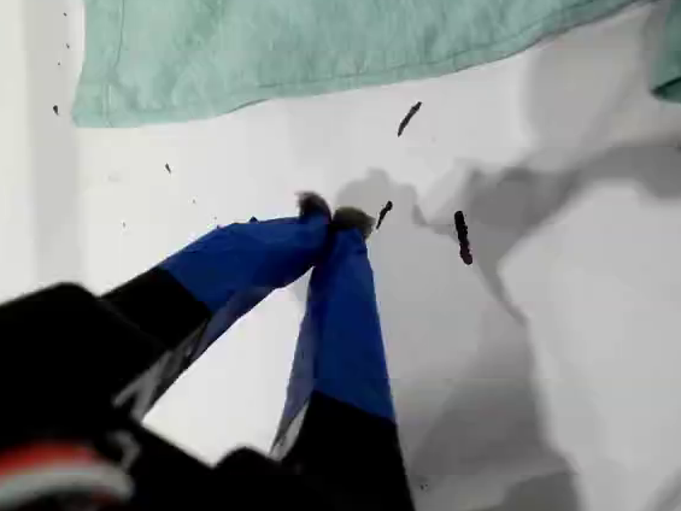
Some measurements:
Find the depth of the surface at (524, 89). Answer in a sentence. The surface at (524, 89) is at a depth of 145 mm.
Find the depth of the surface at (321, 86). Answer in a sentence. The surface at (321, 86) is at a depth of 168 mm.
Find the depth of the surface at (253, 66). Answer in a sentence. The surface at (253, 66) is at a depth of 177 mm.
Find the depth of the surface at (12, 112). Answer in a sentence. The surface at (12, 112) is at a depth of 230 mm.
